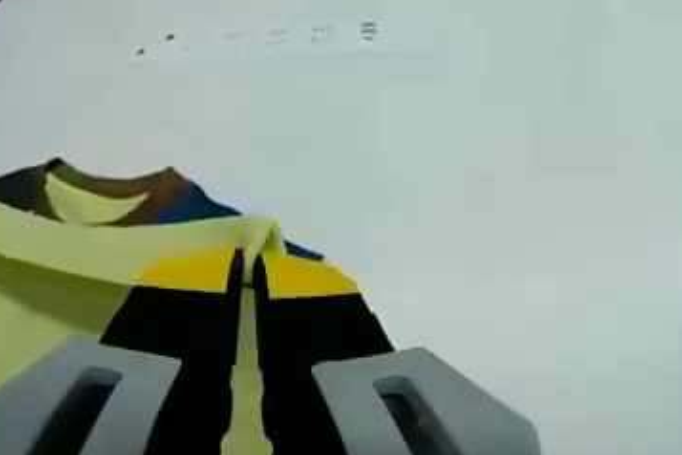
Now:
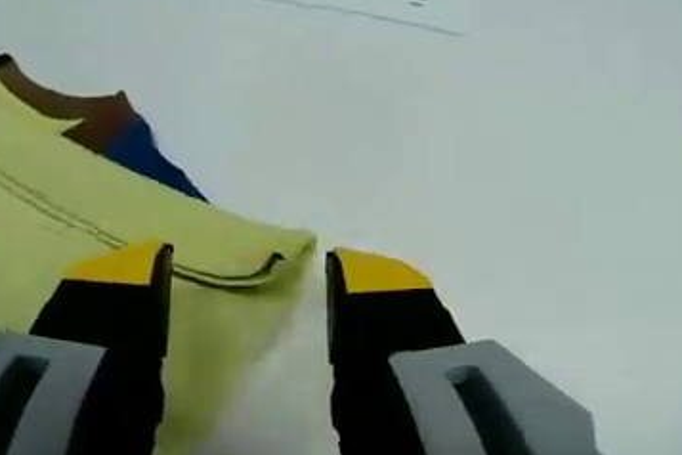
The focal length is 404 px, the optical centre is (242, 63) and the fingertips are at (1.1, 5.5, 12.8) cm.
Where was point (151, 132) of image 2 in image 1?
[204, 191]
